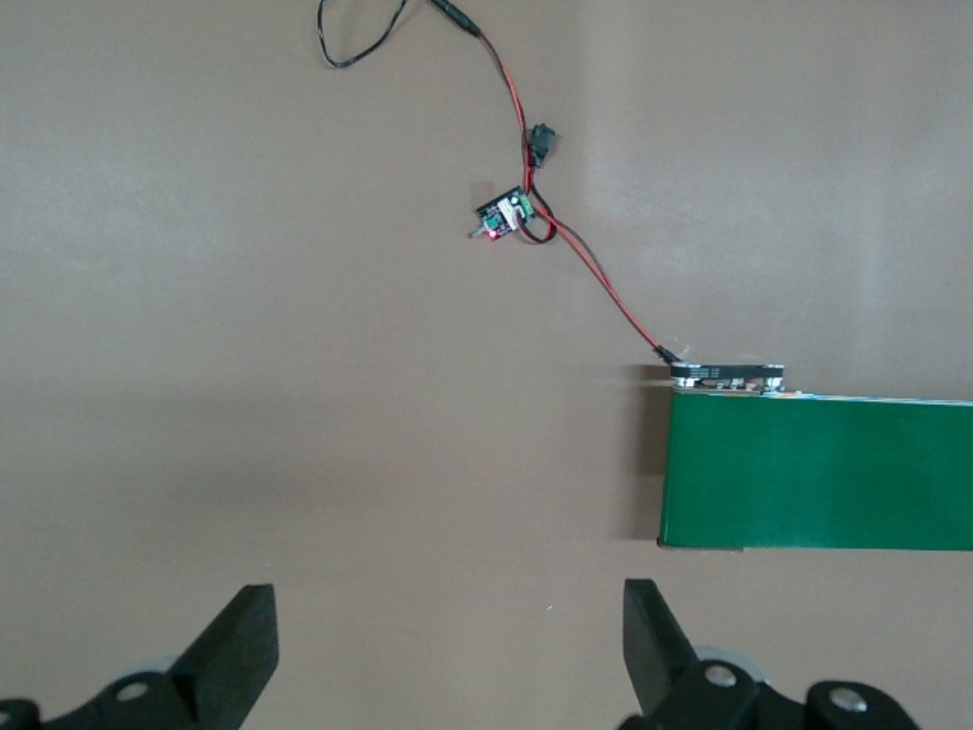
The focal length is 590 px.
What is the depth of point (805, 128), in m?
0.59
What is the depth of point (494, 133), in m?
0.57
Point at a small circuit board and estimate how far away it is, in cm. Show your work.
Pixel: (508, 212)
Endpoints: (471, 234), (528, 200)
Apparent span = sqrt((528 - 471)^2 + (234 - 200)^2) = 66 px
Real span: about 6.5 cm
Distance from the camera = focal length * real span / apparent span = 590 * 6.5 / 66 = 58.1 cm
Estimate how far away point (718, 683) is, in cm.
10.2
